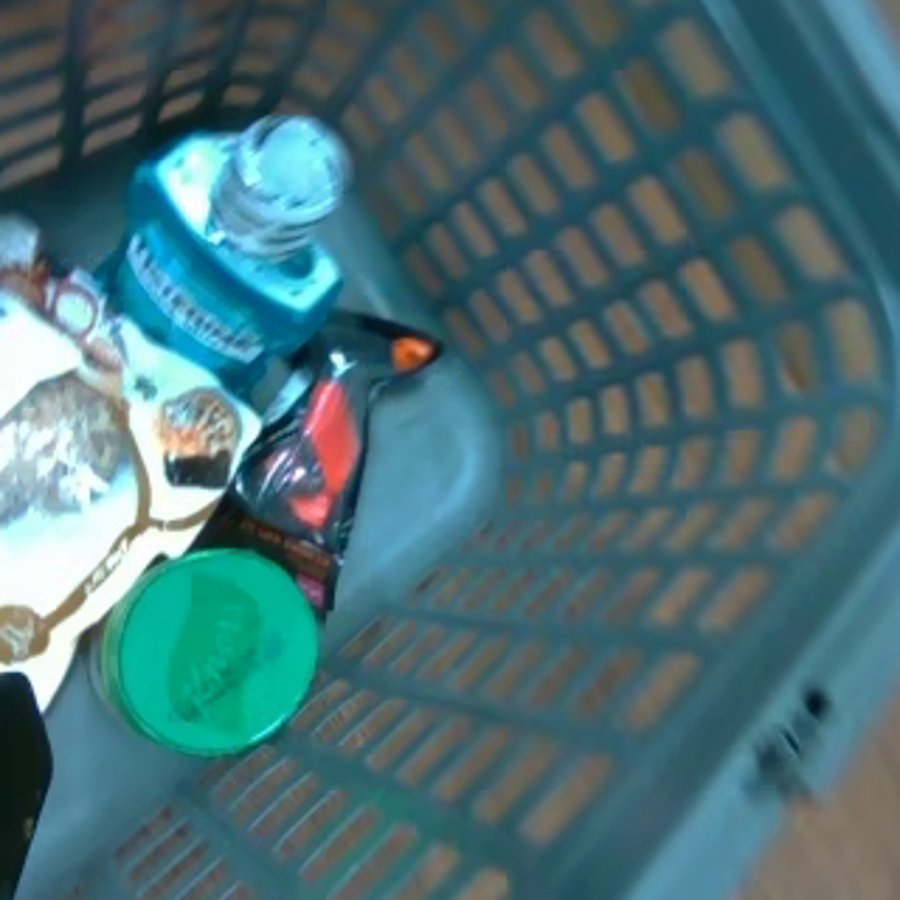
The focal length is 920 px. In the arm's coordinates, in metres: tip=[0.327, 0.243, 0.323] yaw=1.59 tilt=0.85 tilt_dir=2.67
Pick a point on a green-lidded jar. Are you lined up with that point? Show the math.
Green-lidded jar: at (209, 634)
Where the gripper would land if lowered straight down: (157, 671)
Gap right in the picture ≈ 0.014 m
Gap up in the picture ≈ 0.012 m
Picture right, in the arm's axes = (cos(yaw), sin(yaw)) = (cos(1.59), sin(1.59)) = (-0.019, 1.000)
Picture up, in the arm's axes = (-sin(yaw), cos(yaw)) = (-1.000, -0.019)
Move = gap right · picture right + gap up · picture up = 0.014 · (-0.019, 1.000) + 0.012 · (-1.000, -0.019) = (-0.012, 0.014) m
Goal = tip + move = (0.327, 0.243) + (-0.012, 0.014) = (0.315, 0.257) m
Distance to move = √((-0.012)² + 0.014²) = 0.018 m
Lined up (within 0.02 m)? 0.018 < 0.02, so yes
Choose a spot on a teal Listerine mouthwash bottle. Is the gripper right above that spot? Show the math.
Teal Listerine mouthwash bottle: at (229, 279)
Where the gripper would land if lowered straight down: (157, 671)
Gap right in the picture ≈ 0.003 m
Gap up in the picture ≈ 0.121 m
Picture right, in the arm's axes = (cos(yaw), sin(yaw)) = (cos(1.59), sin(1.59)) = (-0.019, 1.000)
Picture up, in the arm's axes = (-sin(yaw), cos(yaw)) = (-1.000, -0.019)
Move = gap right · picture right + gap up · picture up = 0.003 · (-0.019, 1.000) + 0.121 · (-1.000, -0.019) = (-0.121, 0.001) m
Goal = tip + move = (0.327, 0.243) + (-0.121, 0.001) = (0.206, 0.244) m
Distance to move = √((-0.121)² + 0.001²) = 0.121 m
Lined up (within 0.02 m)? 0.121 ≥ 0.02, so no
